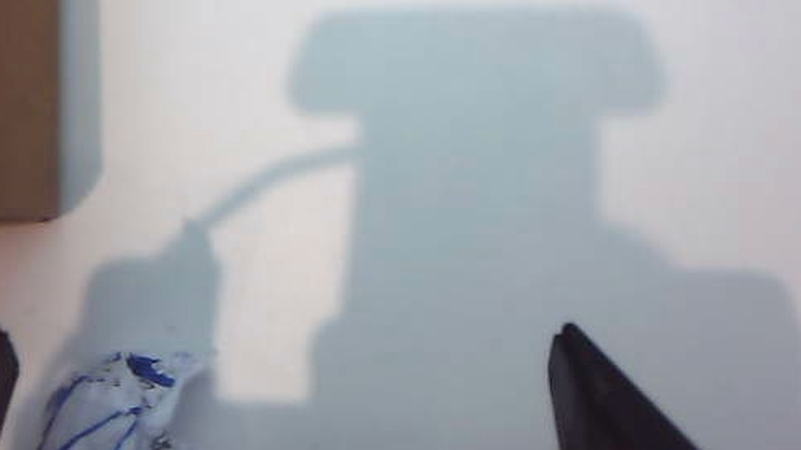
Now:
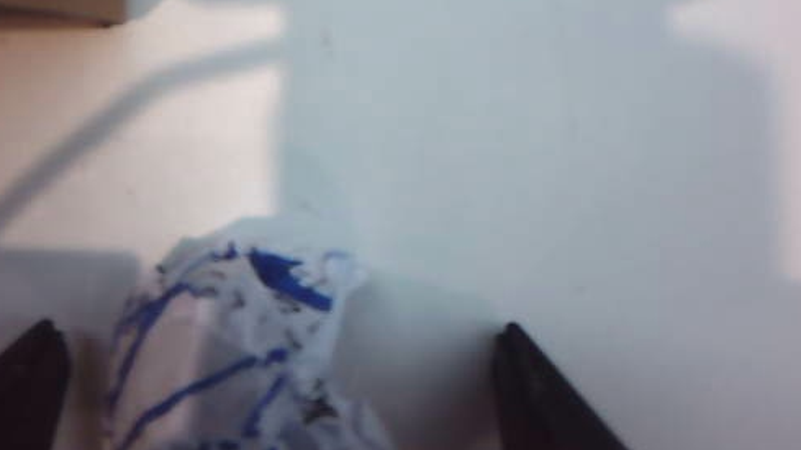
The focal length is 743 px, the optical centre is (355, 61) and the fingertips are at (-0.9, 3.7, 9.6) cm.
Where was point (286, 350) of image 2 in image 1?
[141, 408]
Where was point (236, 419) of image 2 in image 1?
[108, 447]
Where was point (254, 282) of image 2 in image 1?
[128, 373]
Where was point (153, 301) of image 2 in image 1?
[66, 389]
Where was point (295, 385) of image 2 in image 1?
[145, 429]
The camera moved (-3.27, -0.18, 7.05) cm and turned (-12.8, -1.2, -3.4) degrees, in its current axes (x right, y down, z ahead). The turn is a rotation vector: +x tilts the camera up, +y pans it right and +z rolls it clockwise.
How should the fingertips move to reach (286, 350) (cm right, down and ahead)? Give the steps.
In image 1: (141, 408)
Lens distortion: small
Corrected for the turn = (141, 408) rotated by (12.8, 1.2, 3.4) degrees = (158, 209)
Shift in y = 209 - 350 = -141 px
Pixels from centre = 209 - 61 = 148 px
Depth = (focal length * move down - pixels from centre * move ahead) / shift = (743 * (-0.18) - 148 * 7.05) / (-141) = (-133.74 - 1043.4) / (-141) = -1177.14 / (-141) = 8.3 cm
Right of the camera = (x - centre x) * depth / focal length = (286 - 355) * 8.3 / 743 = -0.8 cm
Down from the camera = (y - centre y) * depth / focal length = (350 - 61) * 8.3 / 743 = 3.2 cm
From the fingertips = (right, down, depth) - fingertips = (-0.8, 3.2, 8.3) - (-0.9, 3.7, 9.6) = (0.1, -0.5, -1.3) cm
Between the fingers? maybe
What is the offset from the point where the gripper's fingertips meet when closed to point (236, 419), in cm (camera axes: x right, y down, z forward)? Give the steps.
In image 1: (108, 447)
Lens distortion: small
Corrected for the turn = (108, 447) rotated by (12.8, 1.2, 3.4) degrees = (129, 241)
Shift in y = 241 - 419 = -178 px
Pixels from centre = 241 - 61 = 180 px
Depth = (focal length * move down - pixels from centre * move ahead) / shift = (743 * (-0.18) - 180 * 7.05) / (-178) = (-133.74 - 1269) / (-178) = -1402.74 / (-178) = 7.9 cm
Right of the camera = (x - centre x) * depth / focal length = (236 - 355) * 7.9 / 743 = -1.3 cm
Down from the camera = (y - centre y) * depth / focal length = (419 - 61) * 7.9 / 743 = 3.8 cm
From the fingertips = (right, down, depth) - fingertips = (-1.3, 3.8, 7.9) - (-0.9, 3.7, 9.6) = (-0.4, 0.1, -1.7) cm
Between the fingers? yes
